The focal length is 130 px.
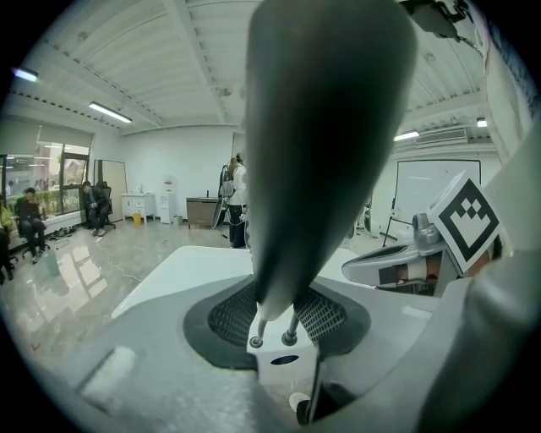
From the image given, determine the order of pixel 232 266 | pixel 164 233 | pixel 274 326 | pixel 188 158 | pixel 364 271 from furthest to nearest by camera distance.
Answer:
pixel 188 158, pixel 164 233, pixel 232 266, pixel 274 326, pixel 364 271

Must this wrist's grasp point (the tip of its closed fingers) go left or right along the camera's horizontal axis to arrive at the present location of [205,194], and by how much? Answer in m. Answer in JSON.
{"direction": "left", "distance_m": 1.704}

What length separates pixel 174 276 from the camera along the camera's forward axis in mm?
552

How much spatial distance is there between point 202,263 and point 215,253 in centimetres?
15.0

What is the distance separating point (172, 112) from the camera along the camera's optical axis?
2.07m

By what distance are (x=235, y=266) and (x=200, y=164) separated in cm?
310.1

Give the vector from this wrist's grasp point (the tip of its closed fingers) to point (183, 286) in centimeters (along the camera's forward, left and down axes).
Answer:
(39.8, 44.9, 31.0)

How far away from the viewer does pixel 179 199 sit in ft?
9.57

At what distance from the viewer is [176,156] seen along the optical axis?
2.71 m

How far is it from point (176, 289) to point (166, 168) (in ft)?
11.65

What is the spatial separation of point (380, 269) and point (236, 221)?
164.7 cm

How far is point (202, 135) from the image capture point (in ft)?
9.11

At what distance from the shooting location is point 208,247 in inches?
36.25

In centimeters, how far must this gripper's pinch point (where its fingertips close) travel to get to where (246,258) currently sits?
82.9

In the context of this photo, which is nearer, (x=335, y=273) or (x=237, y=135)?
(x=335, y=273)

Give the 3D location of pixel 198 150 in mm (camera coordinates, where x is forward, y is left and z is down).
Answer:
(2829, 1893, -1600)

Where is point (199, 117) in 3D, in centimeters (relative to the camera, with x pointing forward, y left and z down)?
(252.4, 183.9, -240.7)

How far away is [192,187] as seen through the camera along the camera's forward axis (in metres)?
2.95

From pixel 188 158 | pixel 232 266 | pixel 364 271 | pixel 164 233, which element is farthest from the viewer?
pixel 188 158

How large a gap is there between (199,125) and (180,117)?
56.6 cm

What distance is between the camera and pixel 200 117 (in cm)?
253.5

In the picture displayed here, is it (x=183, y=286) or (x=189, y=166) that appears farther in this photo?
(x=189, y=166)

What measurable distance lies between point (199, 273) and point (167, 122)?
396.4 cm

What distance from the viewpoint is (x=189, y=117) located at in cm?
245.6

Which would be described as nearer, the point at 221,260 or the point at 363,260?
the point at 363,260

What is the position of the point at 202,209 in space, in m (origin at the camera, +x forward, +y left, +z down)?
(2.659, 1.558, -0.087)

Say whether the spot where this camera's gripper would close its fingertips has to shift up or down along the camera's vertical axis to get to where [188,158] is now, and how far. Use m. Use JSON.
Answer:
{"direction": "up", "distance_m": 1.460}
